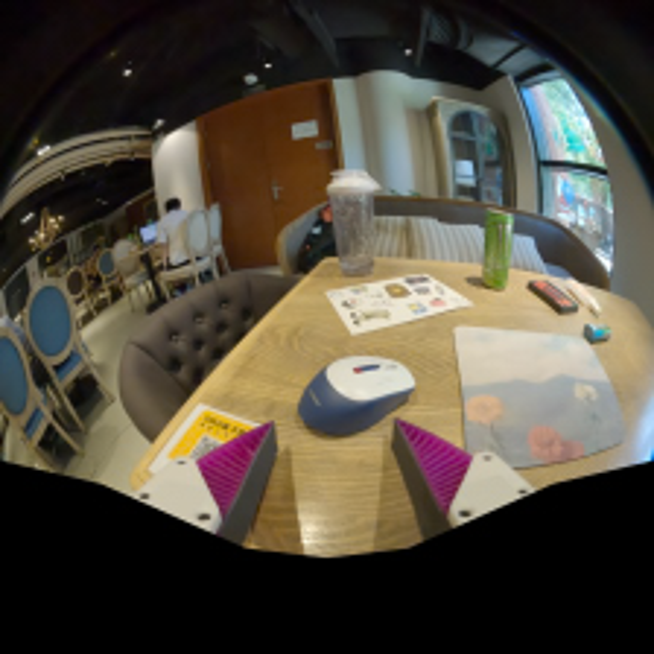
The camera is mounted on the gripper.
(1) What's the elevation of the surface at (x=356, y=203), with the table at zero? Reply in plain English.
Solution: It's 15.7 cm up.
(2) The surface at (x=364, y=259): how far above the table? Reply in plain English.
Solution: It's 4.2 cm up.
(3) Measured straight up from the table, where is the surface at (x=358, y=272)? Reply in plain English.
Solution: It's 1.6 cm up.
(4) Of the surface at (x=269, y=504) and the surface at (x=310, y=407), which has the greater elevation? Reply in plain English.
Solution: The surface at (x=310, y=407) is higher.
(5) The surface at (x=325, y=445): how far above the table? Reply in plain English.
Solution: It's 0.0 cm up.
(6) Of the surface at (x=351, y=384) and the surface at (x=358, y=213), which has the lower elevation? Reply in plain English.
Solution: It's the surface at (x=351, y=384).
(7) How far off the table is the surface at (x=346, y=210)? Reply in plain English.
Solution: It's 14.4 cm up.
